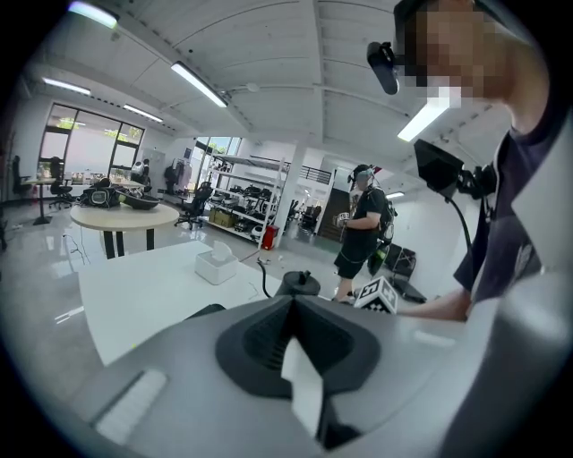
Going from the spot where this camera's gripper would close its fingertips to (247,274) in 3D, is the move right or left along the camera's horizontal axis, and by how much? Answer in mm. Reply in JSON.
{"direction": "left", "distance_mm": 192}

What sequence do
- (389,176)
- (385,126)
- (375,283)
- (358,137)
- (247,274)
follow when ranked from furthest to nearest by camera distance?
1. (389,176)
2. (358,137)
3. (385,126)
4. (247,274)
5. (375,283)

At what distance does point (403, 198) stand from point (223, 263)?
5.219m

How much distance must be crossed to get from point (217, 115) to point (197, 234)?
300.2 centimetres

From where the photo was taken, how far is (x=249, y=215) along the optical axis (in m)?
2.819

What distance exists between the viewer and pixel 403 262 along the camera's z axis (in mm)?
2651

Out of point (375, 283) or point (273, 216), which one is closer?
point (375, 283)

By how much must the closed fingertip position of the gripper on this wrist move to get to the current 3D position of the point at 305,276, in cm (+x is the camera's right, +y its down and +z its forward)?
(3.3, 7.0, 22.2)

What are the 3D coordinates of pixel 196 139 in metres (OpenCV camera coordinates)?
(-3.848, -3.672, 4.308)

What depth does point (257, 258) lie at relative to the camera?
2312 mm

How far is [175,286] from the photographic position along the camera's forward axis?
332 mm

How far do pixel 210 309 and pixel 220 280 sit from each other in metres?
0.146

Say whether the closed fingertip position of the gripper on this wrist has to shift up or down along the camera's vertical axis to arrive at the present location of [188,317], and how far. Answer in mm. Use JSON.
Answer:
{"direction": "down", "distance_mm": 171}

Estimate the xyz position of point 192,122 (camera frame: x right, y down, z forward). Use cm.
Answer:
(-285.3, -309.5, 280.7)

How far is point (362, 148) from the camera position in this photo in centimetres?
259.8

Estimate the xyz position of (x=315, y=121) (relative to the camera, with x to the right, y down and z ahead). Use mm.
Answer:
(518, -2174, 2270)

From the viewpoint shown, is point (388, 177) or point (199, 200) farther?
point (388, 177)

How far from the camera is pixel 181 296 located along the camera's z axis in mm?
310

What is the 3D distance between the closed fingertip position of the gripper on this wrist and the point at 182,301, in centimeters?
39.5

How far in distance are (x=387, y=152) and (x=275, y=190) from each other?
103.03 inches

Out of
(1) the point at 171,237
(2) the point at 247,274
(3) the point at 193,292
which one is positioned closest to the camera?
(3) the point at 193,292

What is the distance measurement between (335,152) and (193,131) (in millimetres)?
4503

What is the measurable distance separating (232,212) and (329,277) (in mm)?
2491

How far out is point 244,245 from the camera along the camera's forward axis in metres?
2.691

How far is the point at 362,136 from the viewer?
7.279 feet

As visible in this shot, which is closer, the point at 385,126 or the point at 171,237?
the point at 385,126

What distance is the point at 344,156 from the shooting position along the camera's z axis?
275.9 cm
